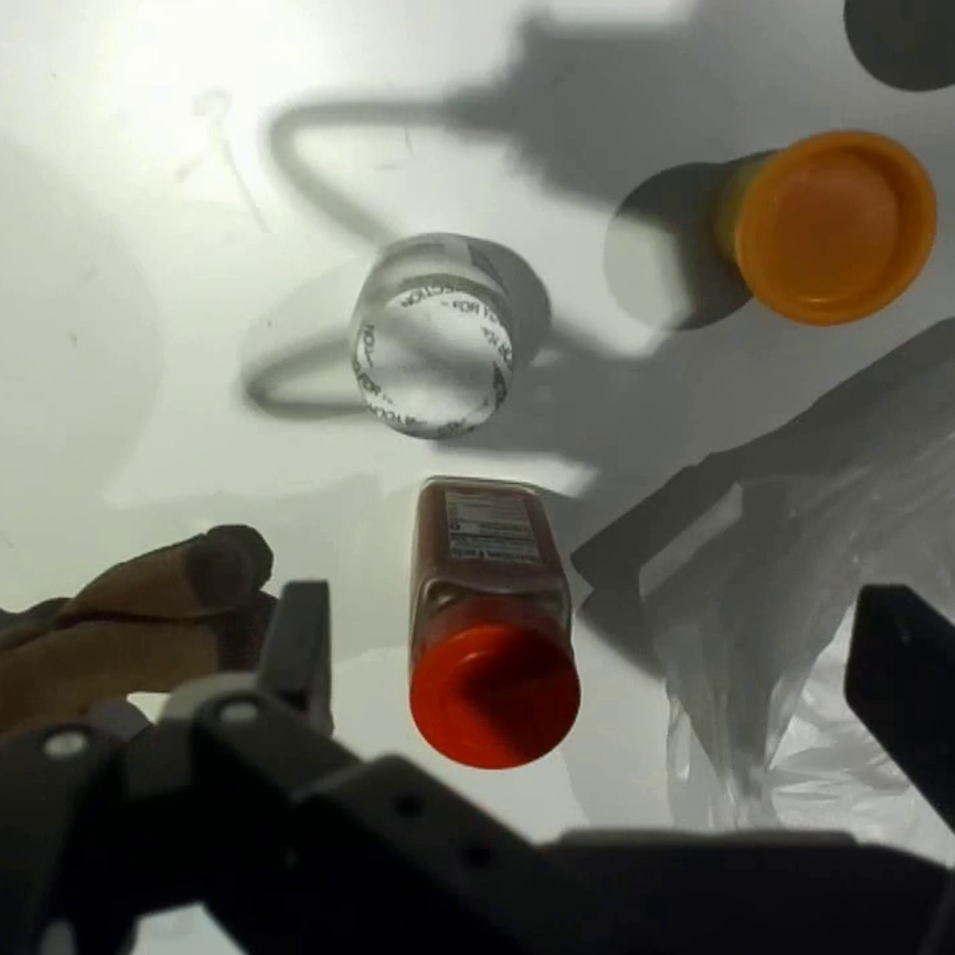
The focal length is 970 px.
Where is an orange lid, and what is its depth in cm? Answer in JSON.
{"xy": [838, 200], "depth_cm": 25.6}
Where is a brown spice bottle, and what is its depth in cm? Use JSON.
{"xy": [496, 691], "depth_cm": 24.3}
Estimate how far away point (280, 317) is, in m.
0.323
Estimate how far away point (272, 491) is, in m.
0.345
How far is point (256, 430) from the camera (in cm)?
33.7
